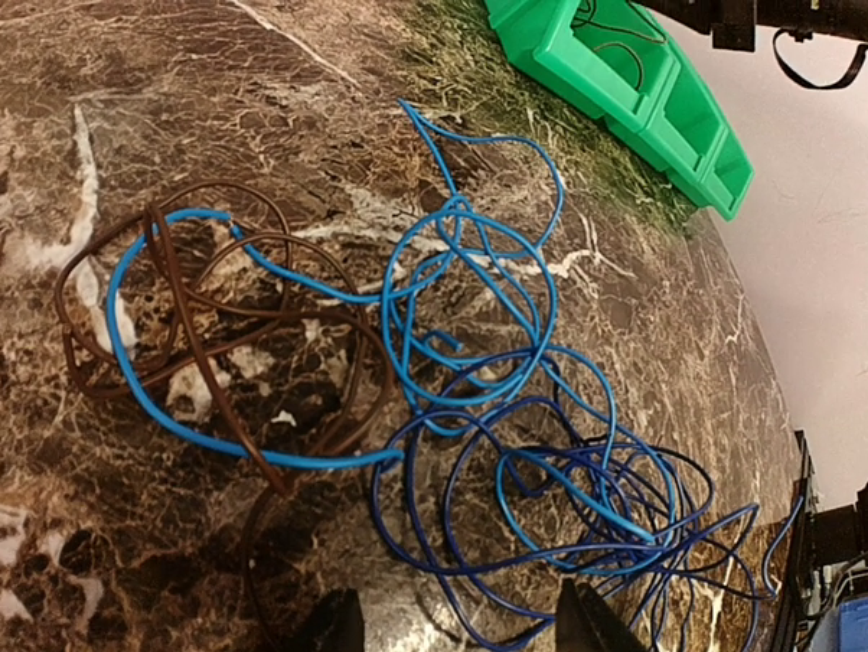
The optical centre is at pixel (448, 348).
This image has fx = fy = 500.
Work out the vector from the gripper's fingertips to the marble, giving x, y, z in centimeters along the camera axes x right, y up, z forward.
Answer:
(-9.0, 12.3, 1.3)
